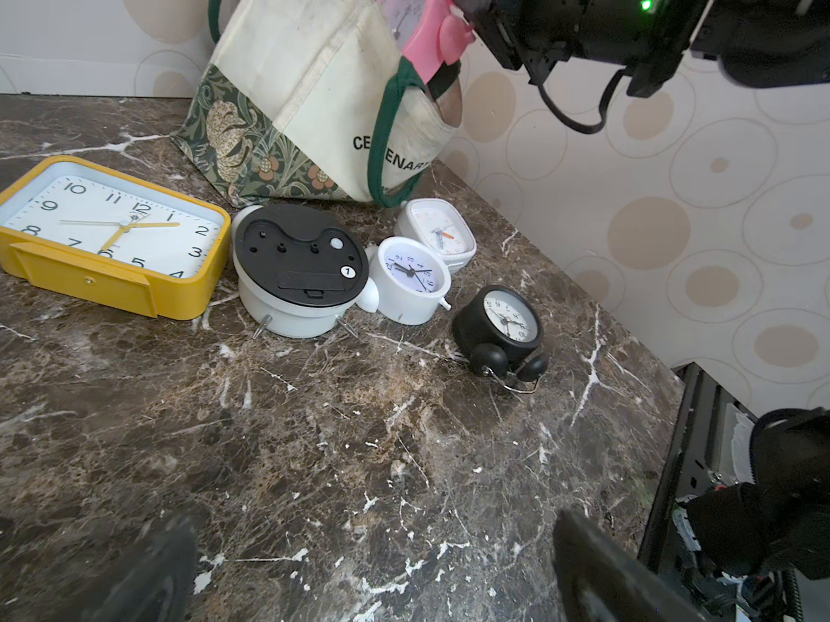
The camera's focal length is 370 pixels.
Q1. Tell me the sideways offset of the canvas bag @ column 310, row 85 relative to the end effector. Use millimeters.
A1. Left: 63 mm

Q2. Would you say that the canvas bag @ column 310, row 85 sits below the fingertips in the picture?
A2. No

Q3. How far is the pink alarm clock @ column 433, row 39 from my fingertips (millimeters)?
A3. Approx. 415 mm

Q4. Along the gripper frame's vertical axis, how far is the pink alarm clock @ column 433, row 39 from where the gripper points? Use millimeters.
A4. Up: 161 mm

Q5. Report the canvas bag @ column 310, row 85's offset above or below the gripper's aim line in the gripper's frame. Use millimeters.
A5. Up: 123 mm

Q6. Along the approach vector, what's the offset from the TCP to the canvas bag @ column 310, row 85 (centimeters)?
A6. Approx. 35.7 cm

